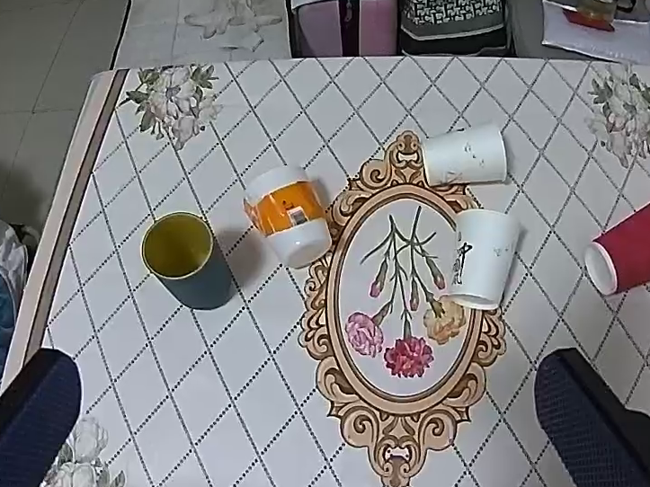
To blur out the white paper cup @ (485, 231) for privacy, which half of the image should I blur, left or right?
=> Right.
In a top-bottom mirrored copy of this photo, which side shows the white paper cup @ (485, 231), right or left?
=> Right.
